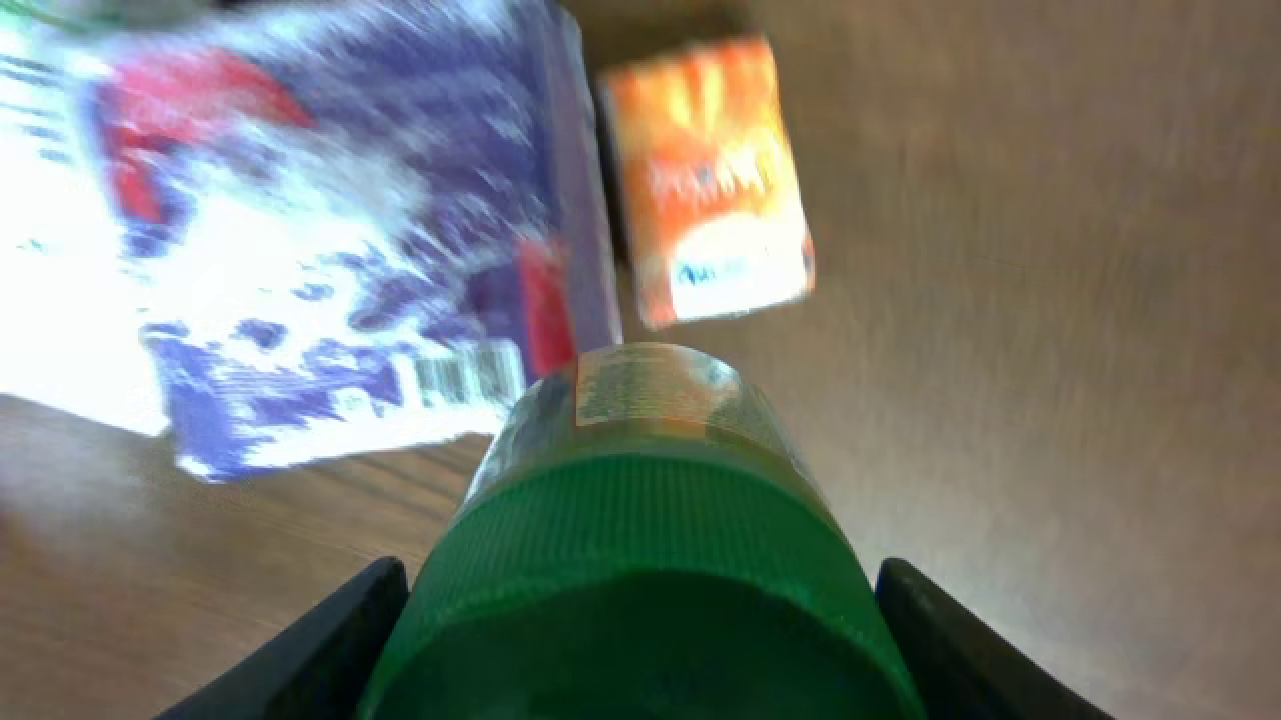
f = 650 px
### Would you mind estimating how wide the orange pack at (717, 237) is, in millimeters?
52

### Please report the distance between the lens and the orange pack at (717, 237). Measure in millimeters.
196

